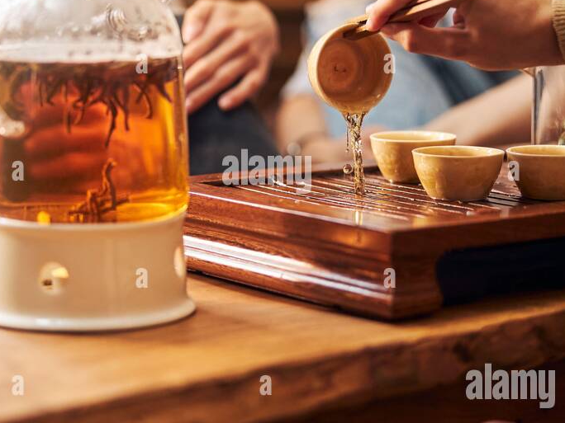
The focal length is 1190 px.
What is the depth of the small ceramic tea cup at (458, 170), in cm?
126.2
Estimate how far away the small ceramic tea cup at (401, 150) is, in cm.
139.7
